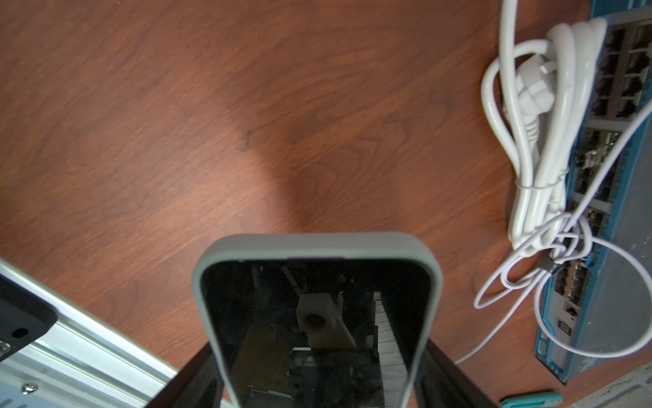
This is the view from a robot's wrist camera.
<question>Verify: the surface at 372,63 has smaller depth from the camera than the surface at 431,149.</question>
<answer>Yes.</answer>
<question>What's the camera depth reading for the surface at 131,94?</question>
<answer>Approx. 12.4 centimetres.</answer>
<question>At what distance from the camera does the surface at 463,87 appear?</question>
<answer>Approx. 16.1 centimetres.</answer>
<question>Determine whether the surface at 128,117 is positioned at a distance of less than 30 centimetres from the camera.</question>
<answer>Yes.</answer>
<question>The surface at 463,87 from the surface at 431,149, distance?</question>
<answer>Approx. 4.3 centimetres.</answer>
